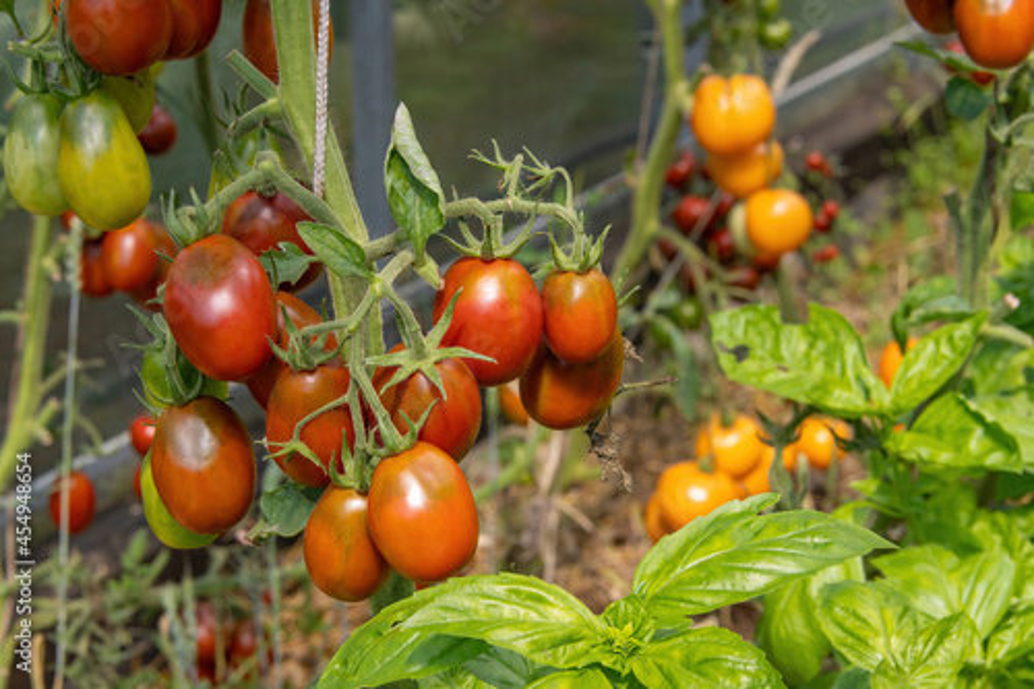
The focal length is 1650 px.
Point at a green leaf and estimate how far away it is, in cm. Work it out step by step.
Location: (743, 557)
Endpoints: (633, 584), (886, 541)
Apparent span = √((886 − 633)² + (584 − 541)²) = 257 px
Real span ≈ 10.1 cm
Distance from the camera = focal length × real span ÷ apparent span = 1650 × 10.1 ÷ 257 = 64.8 cm
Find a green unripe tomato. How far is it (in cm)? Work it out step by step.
Location: (102, 164)
Endpoints: (85, 96), (118, 228)
Apparent span = √((118 − 85)² + (228 − 96)²) = 136 px
Real span ≈ 5.3 cm
Distance from the camera = focal length × real span ÷ apparent span = 1650 × 5.3 ÷ 136 = 64.3 cm
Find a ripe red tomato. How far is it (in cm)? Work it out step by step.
Location: (222, 309)
Endpoints: (205, 238), (238, 379)
Apparent span = √((238 − 205)² + (379 − 238)²) = 145 px
Real span ≈ 5.2 cm
Distance from the camera = focal length × real span ÷ apparent span = 1650 × 5.2 ÷ 145 = 59.2 cm
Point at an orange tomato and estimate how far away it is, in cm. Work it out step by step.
Location: (693, 493)
Endpoints: (658, 501), (741, 487)
Apparent span = √((741 − 658)² + (501 − 487)²) = 84 px
Real span ≈ 5.6 cm
Distance from the camera = focal length × real span ÷ apparent span = 1650 × 5.6 ÷ 84 = 110.0 cm
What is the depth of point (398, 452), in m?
0.607
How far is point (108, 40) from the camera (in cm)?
62.0
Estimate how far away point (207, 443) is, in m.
0.631
